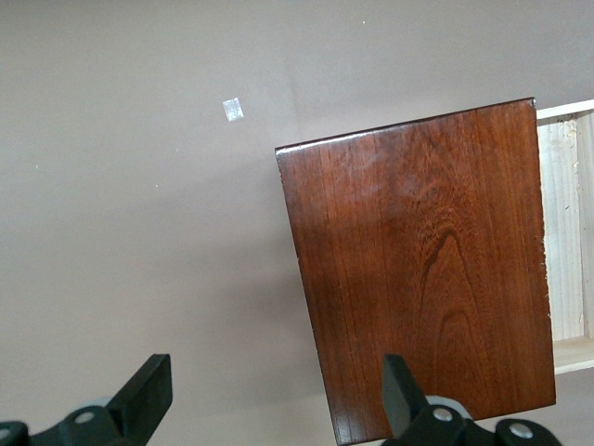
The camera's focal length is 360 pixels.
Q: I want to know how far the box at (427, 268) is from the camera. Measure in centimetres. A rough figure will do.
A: 37 centimetres
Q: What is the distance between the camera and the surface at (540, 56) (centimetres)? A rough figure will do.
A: 53 centimetres
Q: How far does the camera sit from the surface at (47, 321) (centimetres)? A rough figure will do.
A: 59 centimetres
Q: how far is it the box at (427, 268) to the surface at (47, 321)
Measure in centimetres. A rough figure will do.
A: 61 centimetres
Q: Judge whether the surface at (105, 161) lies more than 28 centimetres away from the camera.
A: yep
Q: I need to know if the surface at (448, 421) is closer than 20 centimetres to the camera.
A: yep
